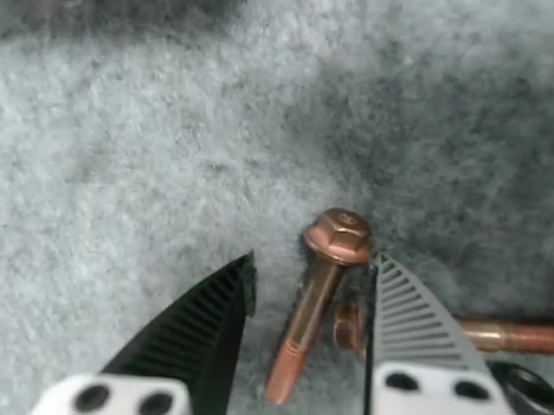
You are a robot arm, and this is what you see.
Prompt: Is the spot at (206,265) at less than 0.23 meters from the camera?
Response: yep

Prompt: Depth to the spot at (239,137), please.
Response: 12.3 centimeters

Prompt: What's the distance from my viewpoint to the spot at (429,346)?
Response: 8.3 centimeters

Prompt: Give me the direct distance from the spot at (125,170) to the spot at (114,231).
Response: 2.4 centimeters

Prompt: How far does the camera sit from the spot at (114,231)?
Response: 14.4 centimeters

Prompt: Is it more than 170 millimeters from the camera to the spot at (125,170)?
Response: nope

